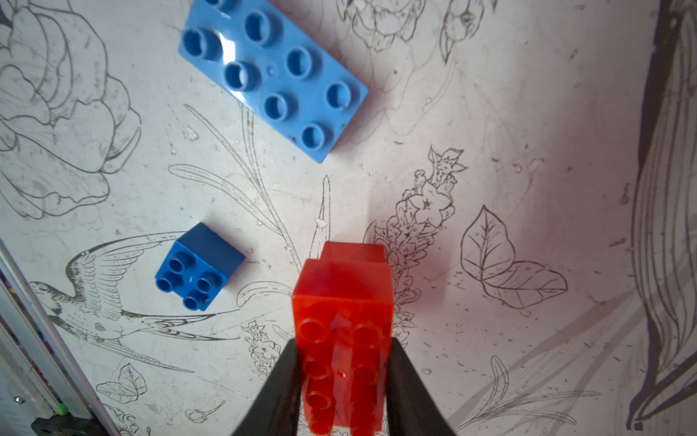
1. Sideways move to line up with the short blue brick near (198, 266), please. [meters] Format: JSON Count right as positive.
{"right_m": -0.075}
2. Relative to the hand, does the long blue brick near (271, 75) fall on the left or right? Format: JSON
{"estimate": "left"}
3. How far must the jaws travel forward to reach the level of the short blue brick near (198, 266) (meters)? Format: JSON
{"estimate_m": 0.039}
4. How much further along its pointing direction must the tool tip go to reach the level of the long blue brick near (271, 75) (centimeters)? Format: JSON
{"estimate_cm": 3.6}
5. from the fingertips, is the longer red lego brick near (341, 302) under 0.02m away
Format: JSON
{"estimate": false}
